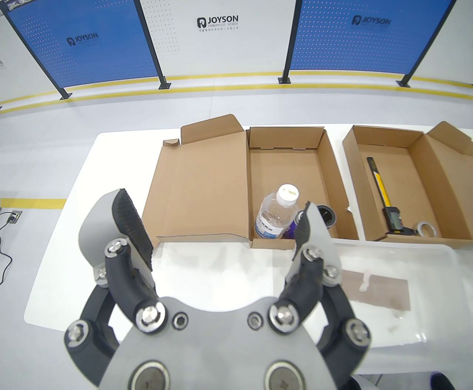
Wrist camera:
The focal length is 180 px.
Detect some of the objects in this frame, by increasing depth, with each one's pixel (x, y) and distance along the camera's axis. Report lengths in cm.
1. clear plastic bottle: [278, 209], 28.7 cm
2. purple can: [289, 234], 37.4 cm
3. open cardboard box: [211, 184], 44.1 cm

